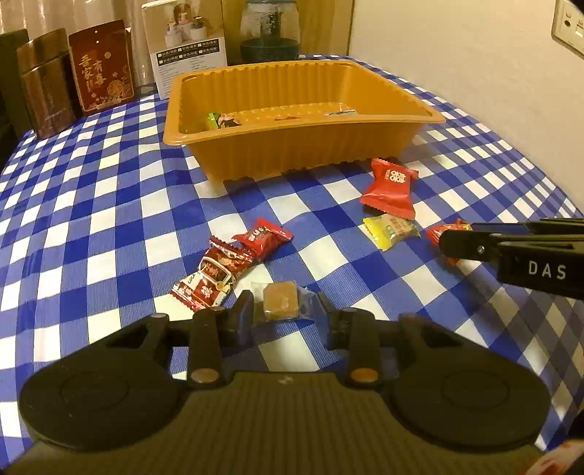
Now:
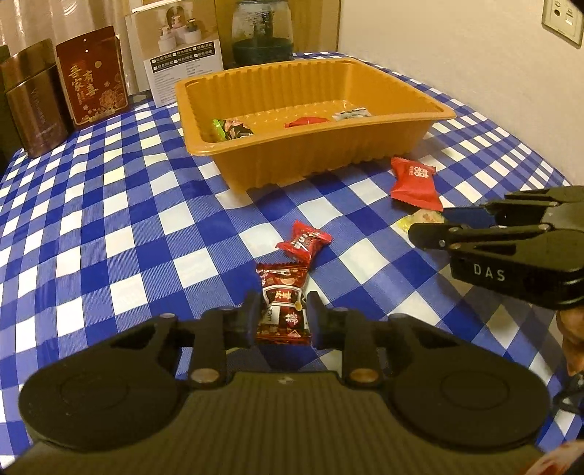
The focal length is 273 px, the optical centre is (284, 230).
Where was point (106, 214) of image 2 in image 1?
[96, 195]
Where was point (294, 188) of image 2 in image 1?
[269, 183]
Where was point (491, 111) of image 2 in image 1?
[496, 124]
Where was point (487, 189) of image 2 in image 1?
[475, 199]
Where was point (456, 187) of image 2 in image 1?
[440, 194]
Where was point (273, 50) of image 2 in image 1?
[279, 50]
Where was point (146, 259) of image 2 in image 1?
[122, 238]
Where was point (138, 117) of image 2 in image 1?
[141, 108]
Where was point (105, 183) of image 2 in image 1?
[100, 167]
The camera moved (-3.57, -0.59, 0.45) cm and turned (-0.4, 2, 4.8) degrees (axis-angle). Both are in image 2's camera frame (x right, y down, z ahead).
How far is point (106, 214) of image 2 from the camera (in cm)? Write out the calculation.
Match in image 1: (96, 195)
Lens distortion: too large to triangulate
Estimated depth ≈ 22.5 cm
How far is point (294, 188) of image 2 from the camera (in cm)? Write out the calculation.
Match in image 1: (269, 183)
Lens distortion: small
With the camera's turn undone = (269, 183) rotated by (0.4, -2, -4.8) degrees = (255, 183)
Shift in x = 255 - 294 = -39 px
Pixels from centre = 255 - 284 = -29 px
Depth = (focal length · move right - pixels from centre · move ahead) / shift = (273 · (-3.57) - (-29) · 0.45) / (-39) = (-974.61 - (-13.05)) / (-39) = -961.56 / (-39) = 24.7 cm
